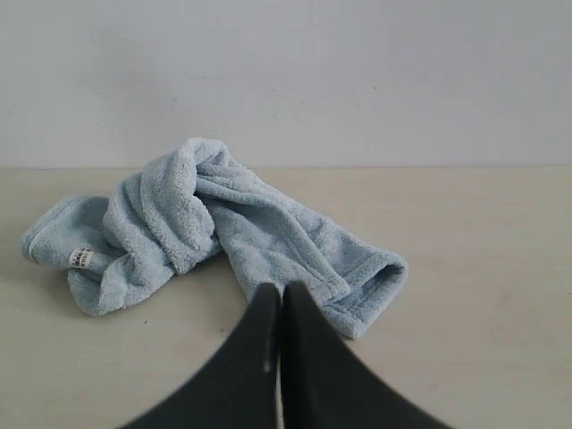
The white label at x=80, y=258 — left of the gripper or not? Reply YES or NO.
YES.
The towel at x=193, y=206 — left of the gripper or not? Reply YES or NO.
YES.
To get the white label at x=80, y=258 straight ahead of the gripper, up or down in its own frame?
Shift down.
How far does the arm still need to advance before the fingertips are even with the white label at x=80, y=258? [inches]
Still 10in.
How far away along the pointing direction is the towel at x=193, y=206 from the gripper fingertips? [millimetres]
Looks like 282mm.
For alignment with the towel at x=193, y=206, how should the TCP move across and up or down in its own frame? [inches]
It's 3in to the left and 3in down.
